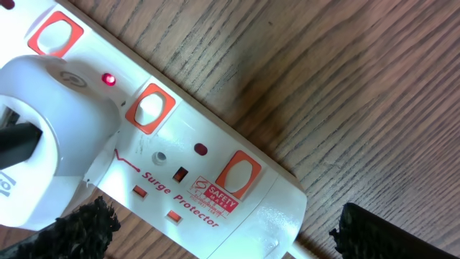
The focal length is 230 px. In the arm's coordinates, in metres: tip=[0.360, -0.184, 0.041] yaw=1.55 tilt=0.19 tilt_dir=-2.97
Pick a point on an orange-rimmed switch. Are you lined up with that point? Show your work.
Orange-rimmed switch: pixel (149, 108)
Going straight down, the gripper lands at: (229, 186)
Error right in the image ≈ -0.039 m
Error up in the image ≈ 0.038 m
Image right, in the arm's axes = (cos(yaw), sin(yaw)) = (cos(1.55), sin(1.55)) = (0.021, 1.000)
Image up, in the arm's axes = (-sin(yaw), cos(yaw)) = (-1.000, 0.021)
Move = error right * image right + error up * image up = -0.039 * (0.021, 1.000) + 0.038 * (-1.000, 0.021) = (-0.039, -0.038) m
Goal = tip + move = (0.360, -0.184) + (-0.039, -0.038) = (0.321, -0.222) m
Distance to move = sqrt((-0.039)^2 + (-0.038)^2) = 0.054 m
Lined up (within 0.02 m)? 0.054 >= 0.02, so no
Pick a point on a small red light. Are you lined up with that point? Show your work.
Small red light: pixel (108, 79)
Going straight down, the gripper lands at: (229, 186)
Error right in the image ≈ -0.057 m
Error up in the image ≈ 0.053 m
Image right, in the arm's axes = (cos(yaw), sin(yaw)) = (cos(1.55), sin(1.55)) = (0.021, 1.000)
Image up, in the arm's axes = (-sin(yaw), cos(yaw)) = (-1.000, 0.021)
Move = error right * image right + error up * image up = -0.057 * (0.021, 1.000) + 0.053 * (-1.000, 0.021) = (-0.054, -0.056) m
Goal = tip + move = (0.360, -0.184) + (-0.054, -0.056) = (0.306, -0.240) m
Distance to move = sqrt((-0.054)^2 + (-0.056)^2) = 0.078 m
Lined up (within 0.02 m)? 0.078 >= 0.02, so no
